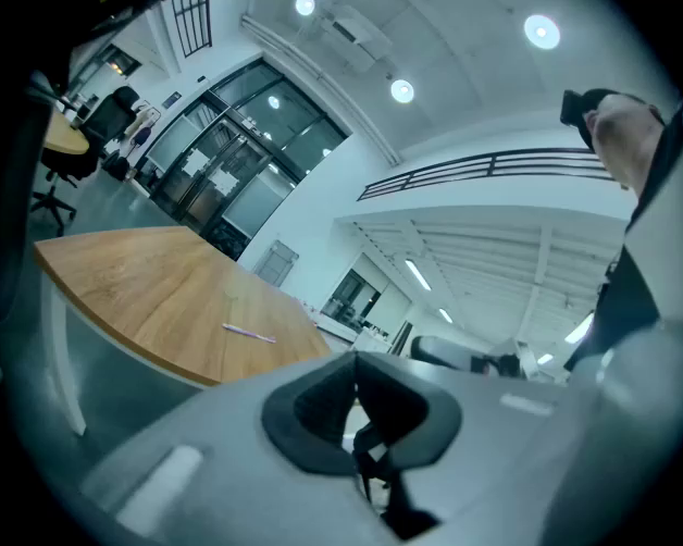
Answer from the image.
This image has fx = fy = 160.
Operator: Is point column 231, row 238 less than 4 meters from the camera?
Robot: Yes.
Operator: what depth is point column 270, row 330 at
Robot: I'd estimate 54.2 centimeters.
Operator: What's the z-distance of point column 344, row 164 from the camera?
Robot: Looks like 341.5 centimeters.
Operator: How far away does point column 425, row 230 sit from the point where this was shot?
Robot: The depth is 232.5 centimeters.
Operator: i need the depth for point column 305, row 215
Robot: Its depth is about 331.3 centimeters.
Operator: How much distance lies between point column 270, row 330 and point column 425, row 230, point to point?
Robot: Somewhere around 252.0 centimeters.
